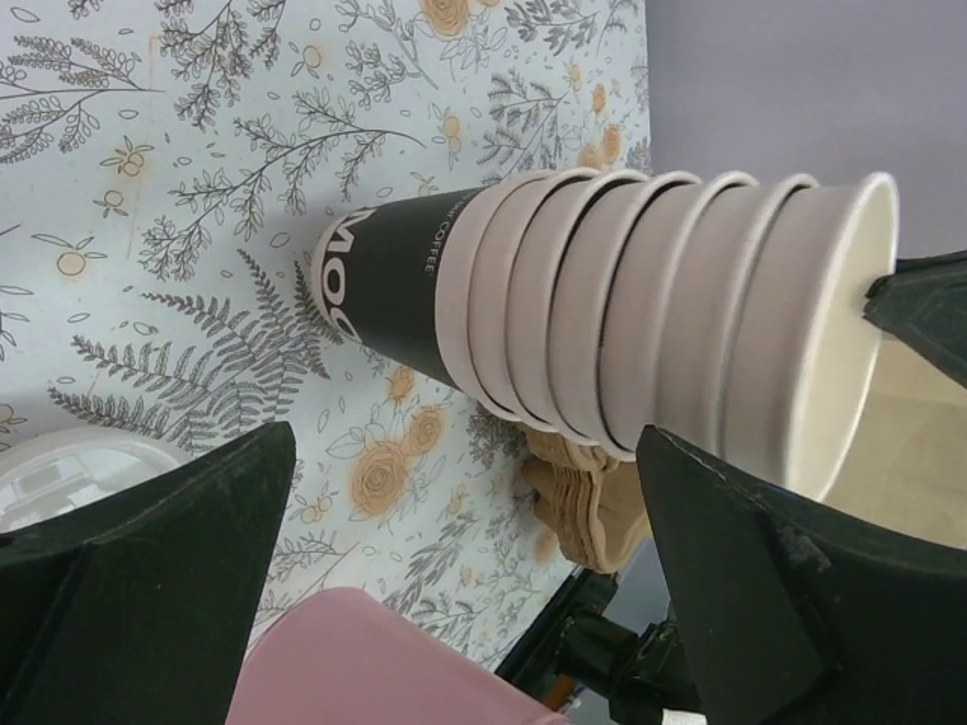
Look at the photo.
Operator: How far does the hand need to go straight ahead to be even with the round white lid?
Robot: 1.8 cm.
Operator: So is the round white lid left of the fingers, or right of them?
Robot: Left.
